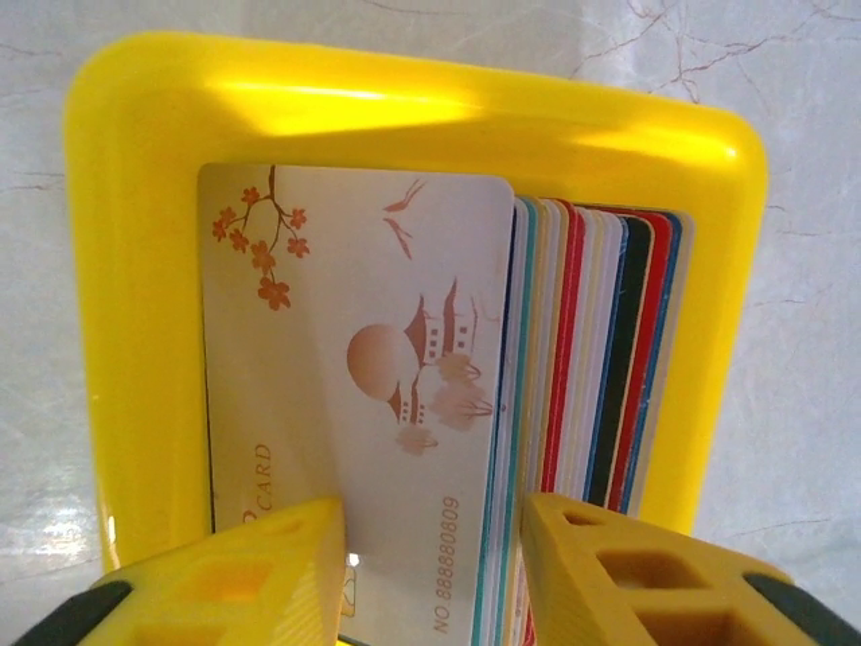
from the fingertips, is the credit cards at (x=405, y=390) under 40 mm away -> yes
